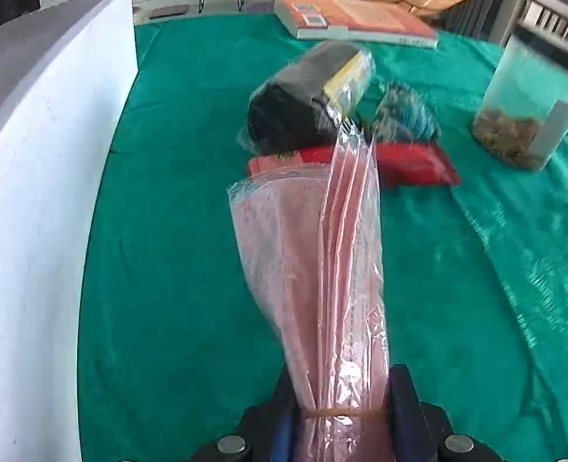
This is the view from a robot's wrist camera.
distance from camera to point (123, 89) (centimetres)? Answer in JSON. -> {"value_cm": 28.3}
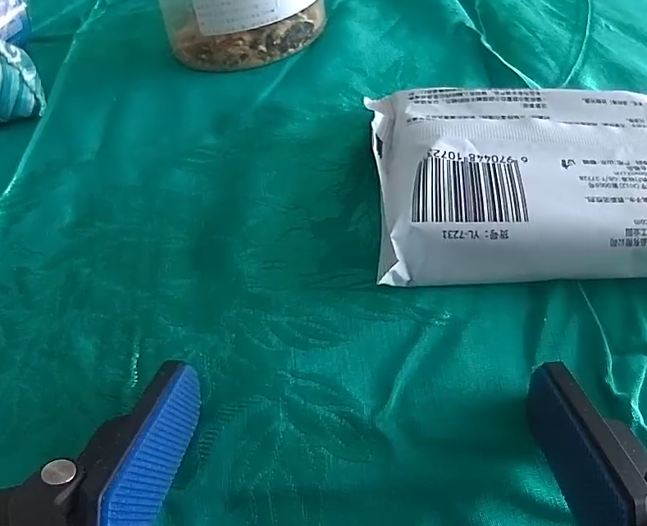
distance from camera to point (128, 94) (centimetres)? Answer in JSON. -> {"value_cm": 21.8}
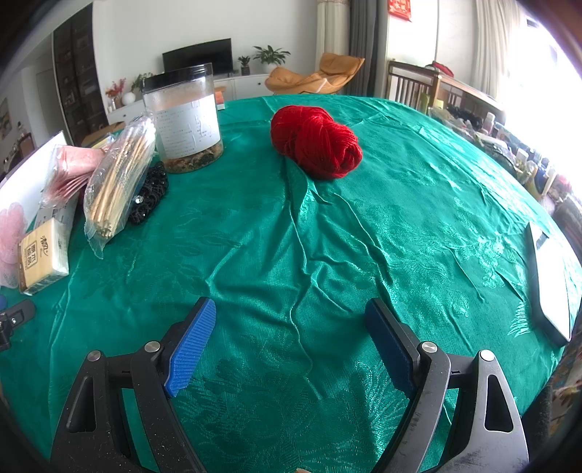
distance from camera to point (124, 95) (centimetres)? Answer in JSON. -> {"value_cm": 185.4}
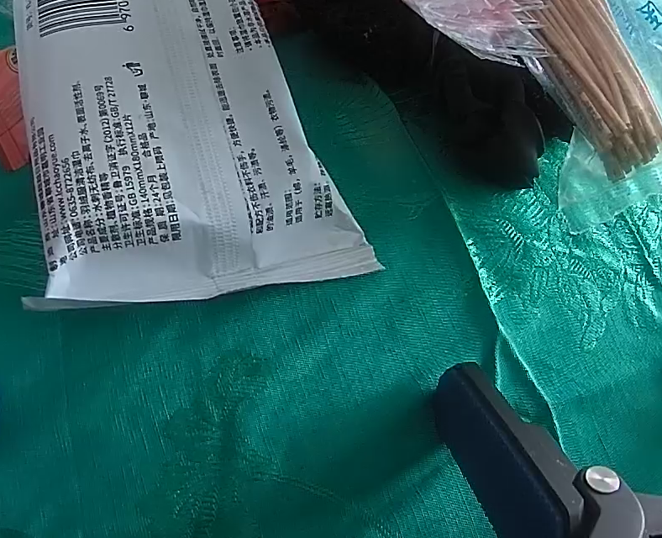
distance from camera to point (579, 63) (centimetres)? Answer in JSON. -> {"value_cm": 13.6}
